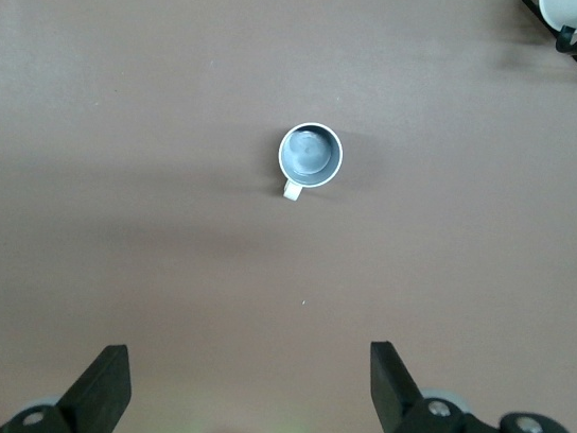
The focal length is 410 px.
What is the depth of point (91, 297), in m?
0.690
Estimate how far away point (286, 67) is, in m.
0.605
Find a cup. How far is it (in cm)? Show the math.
Pixel: (310, 153)
Edge pixels: (306, 124), (315, 187)
Apparent size = √((315 - 306)² + (187 - 124)²) = 64 px
True size ≈ 9.4 cm
Distance from the camera = focal length · true size / apparent size = 410 · 9.4 / 64 = 60.2 cm
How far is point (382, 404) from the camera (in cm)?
13.3
